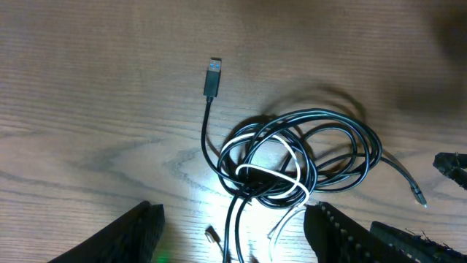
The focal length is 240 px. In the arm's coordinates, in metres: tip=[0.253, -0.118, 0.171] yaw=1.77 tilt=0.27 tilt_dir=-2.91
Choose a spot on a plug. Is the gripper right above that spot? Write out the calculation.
Plug: at (212, 76)
Spot straight below the gripper: (235, 132)
Error right in the image ~ -0.026 m
Error up in the image ~ 0.062 m
Image right, in the arm's axes = (cos(yaw), sin(yaw)) = (cos(1.77), sin(1.77)) = (-0.198, 0.980)
Image up, in the arm's axes = (-sin(yaw), cos(yaw)) = (-0.980, -0.198)
Move = error right * image right + error up * image up = -0.026 * (-0.198, 0.980) + 0.062 * (-0.980, -0.198) = (-0.056, -0.038) m
Goal = tip + move = (0.253, -0.118) + (-0.056, -0.038) = (0.197, -0.156) m
Length of the move = sqrt((-0.056)**2 + (-0.038)**2) = 0.068 m
Lined up (within 0.02 m)? 0.068 >= 0.02, so no
